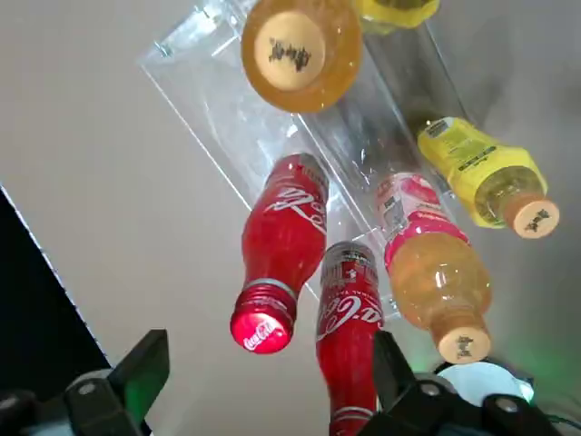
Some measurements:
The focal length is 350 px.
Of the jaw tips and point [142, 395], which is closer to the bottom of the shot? Point [142, 395]
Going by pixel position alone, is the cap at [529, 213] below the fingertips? No
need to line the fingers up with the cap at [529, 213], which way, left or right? Right
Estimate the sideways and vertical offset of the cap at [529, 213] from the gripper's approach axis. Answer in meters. Right 0.167 meters and up 0.047 meters
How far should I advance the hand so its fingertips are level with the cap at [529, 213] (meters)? About 0.089 meters
